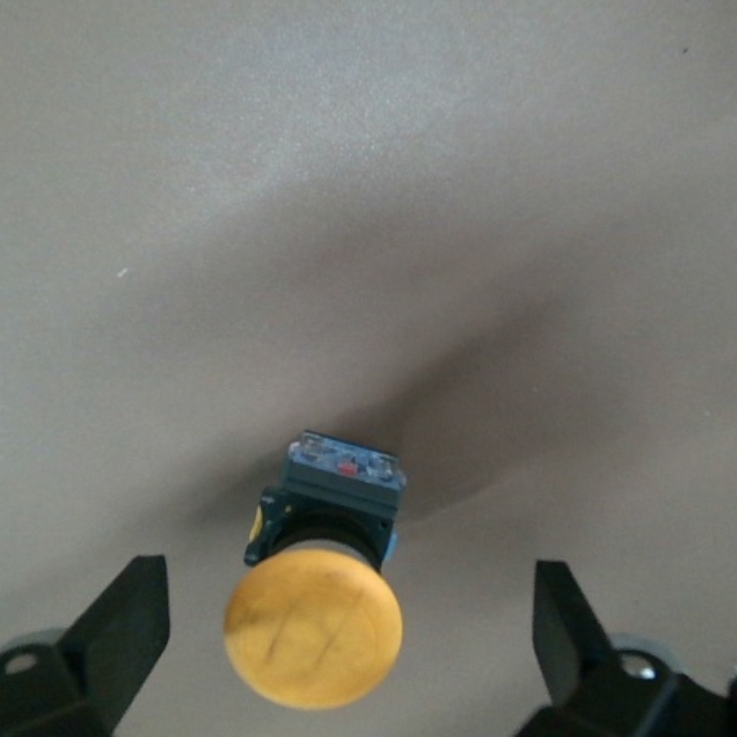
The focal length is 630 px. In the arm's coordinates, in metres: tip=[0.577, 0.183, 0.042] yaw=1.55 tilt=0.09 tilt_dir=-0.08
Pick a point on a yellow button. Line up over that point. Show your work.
Yellow button: at (313, 623)
Going straight down, the gripper lands at: (357, 577)
Gap right in the image: about -0.007 m
Gap up in the image: about 0.008 m, ignoring height (the point only appears below the landing spot because of the viewpoint)
Image right, in the arm's axes = (cos(yaw), sin(yaw)) = (cos(1.55), sin(1.55)) = (0.021, 1.000)
Image up, in the arm's axes = (-sin(yaw), cos(yaw)) = (-1.000, 0.021)
Move = gap right * image right + gap up * image up = -0.007 * (0.021, 1.000) + 0.008 * (-1.000, 0.021) = (-0.008, -0.007) m
New position = tip + move = (0.577, 0.183) + (-0.008, -0.007) = (0.569, 0.176) m
Distance to move = sqrt((-0.008)^2 + (-0.007)^2) = 0.011 m
Lined up already (within 0.02 m)? 0.011 < 0.02, so yes
